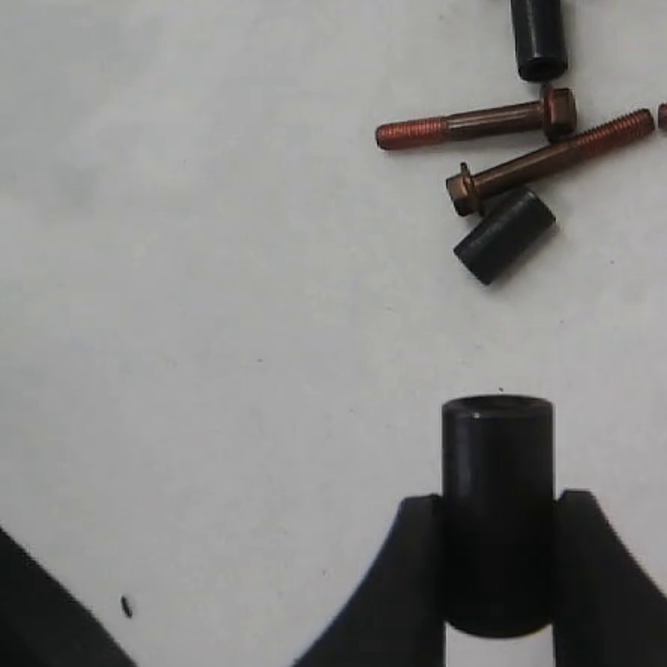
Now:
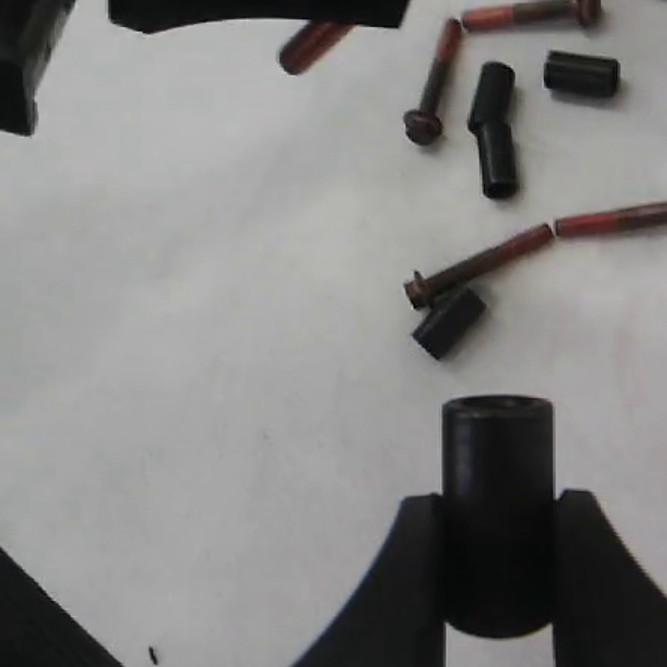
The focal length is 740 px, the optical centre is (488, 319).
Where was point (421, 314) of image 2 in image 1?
[467, 223]
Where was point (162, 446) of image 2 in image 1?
[132, 360]
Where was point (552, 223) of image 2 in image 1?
[655, 109]
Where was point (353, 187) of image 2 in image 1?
[378, 31]
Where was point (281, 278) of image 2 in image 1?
[280, 153]
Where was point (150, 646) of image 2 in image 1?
[124, 597]
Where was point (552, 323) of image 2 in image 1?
[642, 248]
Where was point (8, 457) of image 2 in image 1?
out of view
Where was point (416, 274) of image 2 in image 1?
[463, 167]
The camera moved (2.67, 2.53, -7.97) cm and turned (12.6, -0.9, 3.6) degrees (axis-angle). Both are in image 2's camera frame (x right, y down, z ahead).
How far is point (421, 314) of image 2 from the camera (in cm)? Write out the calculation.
Same point in image 1: (467, 223)
Lens distortion: small
With the camera's turn undone = (467, 223) rotated by (-12.6, 0.9, -3.6) degrees = (478, 387)
Disparity in y = 387 - 314 = 73 px
Pixels from centre = 387 - 319 = 68 px
Depth = (focal length × move down - pixels from centre × move ahead) / disparity = (740 × 2.53 - 68 × (-7.97)) / 73 = (1872.2 - (-541.96)) / 73 = 2414.16 / 73 = 33.1 cm
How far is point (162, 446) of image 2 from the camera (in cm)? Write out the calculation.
Same point in image 1: (132, 360)
Lens distortion: small
With the camera's turn undone = (132, 360) rotated by (-12.6, 0.9, -3.6) degrees = (141, 550)
Disparity in y = 550 - 446 = 104 px
Pixels from centre = 550 - 319 = 231 px
Depth = (focal length × move down - pixels from centre × move ahead) / disparity = (740 × 2.53 - 231 × (-7.97)) / 104 = (1872.2 - (-1841.07)) / 104 = 3713.27 / 104 = 35.7 cm
